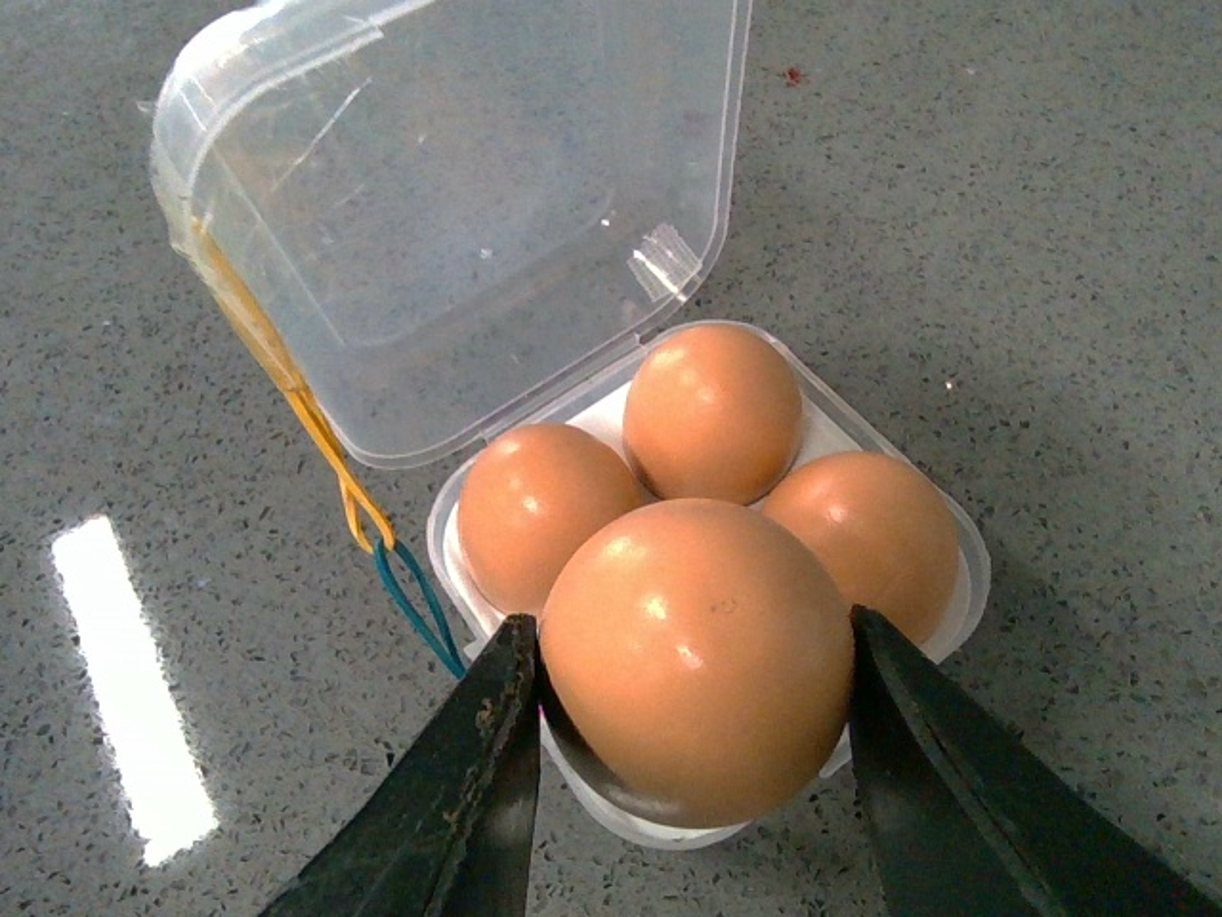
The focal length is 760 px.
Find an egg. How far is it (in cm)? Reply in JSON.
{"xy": [697, 631], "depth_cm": 8.4}
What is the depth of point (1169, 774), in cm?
16.9
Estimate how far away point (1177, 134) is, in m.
0.276
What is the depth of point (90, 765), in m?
0.194
